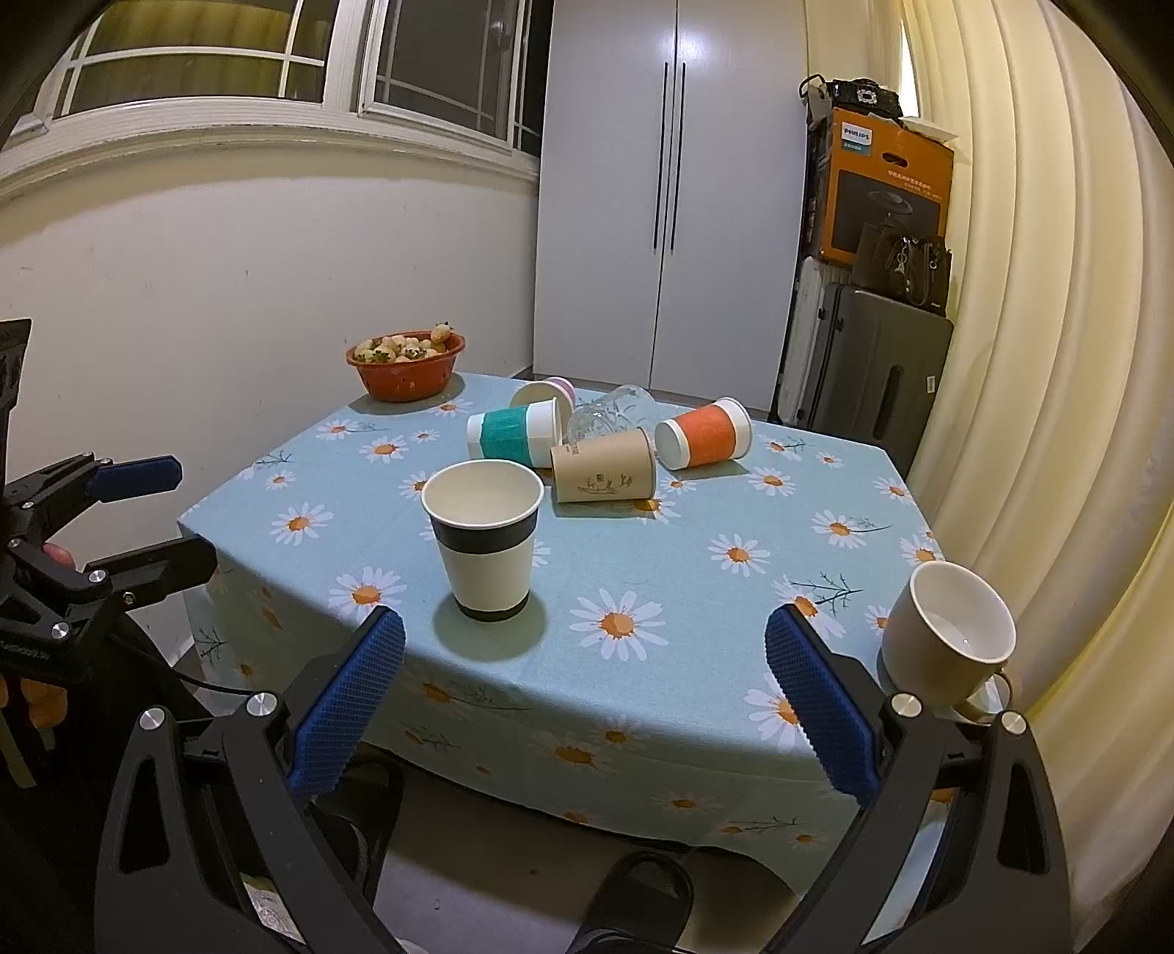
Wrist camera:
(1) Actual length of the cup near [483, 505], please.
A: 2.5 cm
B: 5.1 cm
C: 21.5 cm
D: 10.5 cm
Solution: D
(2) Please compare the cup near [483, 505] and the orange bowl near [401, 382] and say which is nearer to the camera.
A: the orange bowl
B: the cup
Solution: B
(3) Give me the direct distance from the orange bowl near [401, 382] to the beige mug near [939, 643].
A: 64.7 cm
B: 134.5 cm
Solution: A
